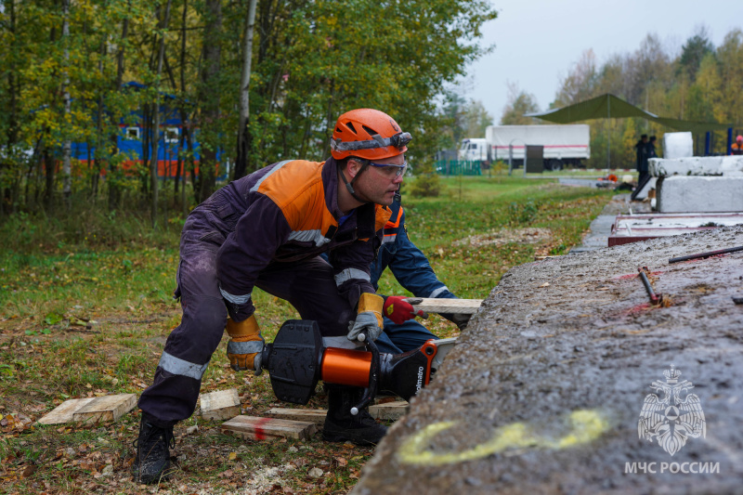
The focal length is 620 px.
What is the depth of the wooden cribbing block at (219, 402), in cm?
353.8
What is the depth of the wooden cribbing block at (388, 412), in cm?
356.4
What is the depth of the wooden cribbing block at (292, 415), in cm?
351.6
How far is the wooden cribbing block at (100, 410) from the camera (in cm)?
341.7
